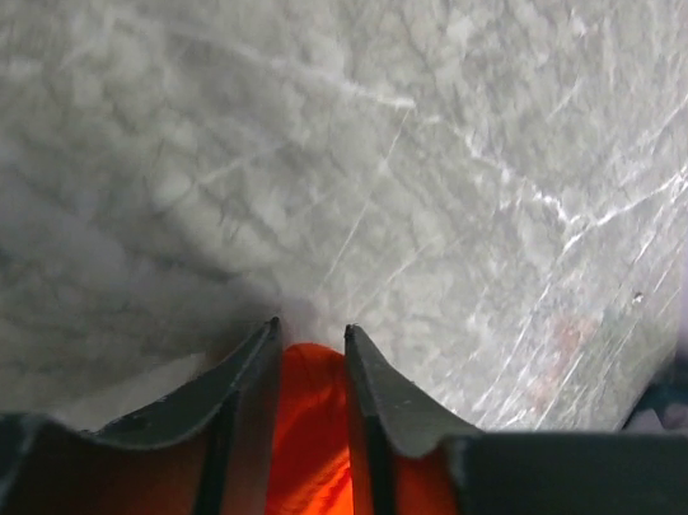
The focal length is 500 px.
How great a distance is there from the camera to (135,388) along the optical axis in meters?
0.13

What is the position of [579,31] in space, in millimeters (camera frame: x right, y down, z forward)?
(97, -94, 210)

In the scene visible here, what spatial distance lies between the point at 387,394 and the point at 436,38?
11.6 centimetres

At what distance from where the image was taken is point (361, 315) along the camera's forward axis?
0.18 metres

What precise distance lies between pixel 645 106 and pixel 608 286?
0.14 metres

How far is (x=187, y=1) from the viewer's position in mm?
105

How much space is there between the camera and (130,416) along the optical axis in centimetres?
7.7

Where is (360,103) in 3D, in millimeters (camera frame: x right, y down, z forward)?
(5, -45, 146)

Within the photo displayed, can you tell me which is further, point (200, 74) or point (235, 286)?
point (235, 286)

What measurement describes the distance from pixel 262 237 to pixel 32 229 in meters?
0.06

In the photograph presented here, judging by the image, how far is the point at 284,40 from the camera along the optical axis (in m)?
0.12

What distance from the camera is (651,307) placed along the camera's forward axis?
482 millimetres

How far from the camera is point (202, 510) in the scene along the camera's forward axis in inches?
2.58

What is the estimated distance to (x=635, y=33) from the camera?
0.24 metres

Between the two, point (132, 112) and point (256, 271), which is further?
point (256, 271)

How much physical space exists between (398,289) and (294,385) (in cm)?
5.9

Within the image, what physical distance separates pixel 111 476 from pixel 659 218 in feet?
1.42

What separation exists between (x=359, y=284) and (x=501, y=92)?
0.299ft

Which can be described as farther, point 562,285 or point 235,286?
point 562,285

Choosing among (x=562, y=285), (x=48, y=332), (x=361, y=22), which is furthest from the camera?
(x=562, y=285)

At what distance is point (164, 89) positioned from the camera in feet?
0.35

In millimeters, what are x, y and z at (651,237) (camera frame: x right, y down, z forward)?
(240, -16, 393)

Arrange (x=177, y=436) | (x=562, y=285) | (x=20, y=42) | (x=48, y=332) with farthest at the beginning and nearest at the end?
(x=562, y=285), (x=48, y=332), (x=20, y=42), (x=177, y=436)
